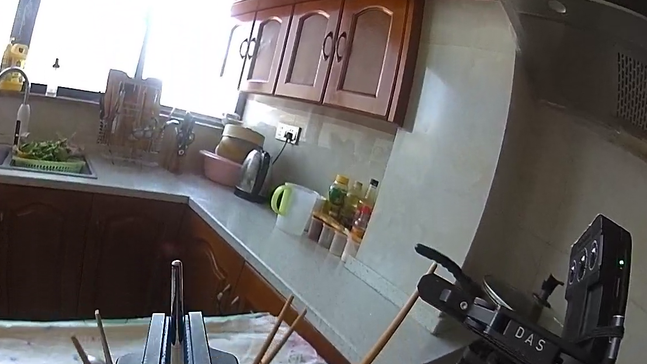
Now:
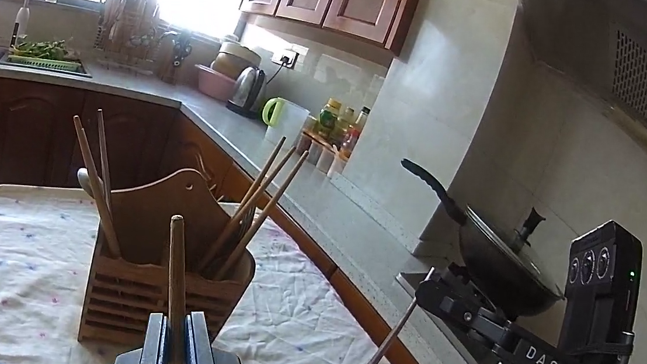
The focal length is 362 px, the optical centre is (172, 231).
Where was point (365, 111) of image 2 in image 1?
[374, 184]
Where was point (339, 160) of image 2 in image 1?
[352, 243]
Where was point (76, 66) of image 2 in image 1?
[81, 166]
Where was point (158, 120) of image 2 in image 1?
[167, 218]
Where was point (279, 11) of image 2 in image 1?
[278, 90]
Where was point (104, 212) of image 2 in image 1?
out of view
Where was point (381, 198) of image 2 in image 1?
[397, 279]
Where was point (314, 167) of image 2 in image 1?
[327, 252]
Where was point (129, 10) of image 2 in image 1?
[129, 101]
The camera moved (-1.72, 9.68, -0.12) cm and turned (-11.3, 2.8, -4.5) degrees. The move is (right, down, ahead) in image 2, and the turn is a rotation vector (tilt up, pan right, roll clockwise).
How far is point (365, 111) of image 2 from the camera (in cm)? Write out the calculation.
Same point in image 1: (374, 184)
Lens distortion: too large to triangulate
Depth ≈ 112.7 cm
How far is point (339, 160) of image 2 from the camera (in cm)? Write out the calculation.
Same point in image 1: (352, 243)
Lens distortion: too large to triangulate
Depth ≈ 103.8 cm
